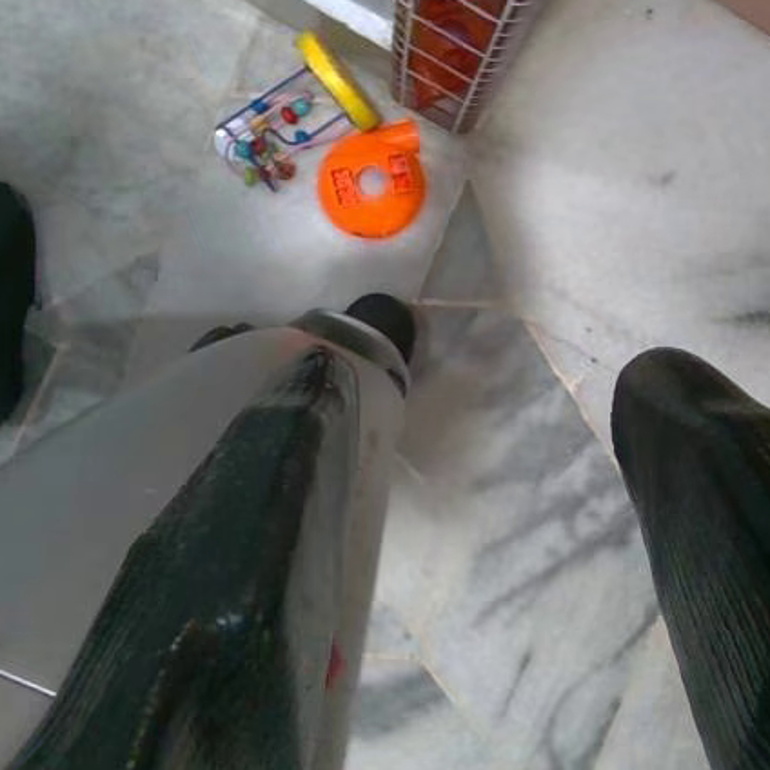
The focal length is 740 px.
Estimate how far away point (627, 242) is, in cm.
64.1
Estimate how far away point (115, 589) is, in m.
0.06
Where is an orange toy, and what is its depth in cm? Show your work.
Location: (373, 186)
Endpoints: (321, 188), (421, 175)
Size in the image = sqrt((421 - 321)^2 + (188 - 175)^2) = 101 px
True size: about 8.5 cm
Depth = focal length * true size / size in the image = 740 * 8.5 / 101 = 62.3 cm
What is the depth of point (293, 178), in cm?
62.8
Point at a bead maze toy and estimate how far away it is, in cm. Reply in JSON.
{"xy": [316, 104], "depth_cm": 62.0}
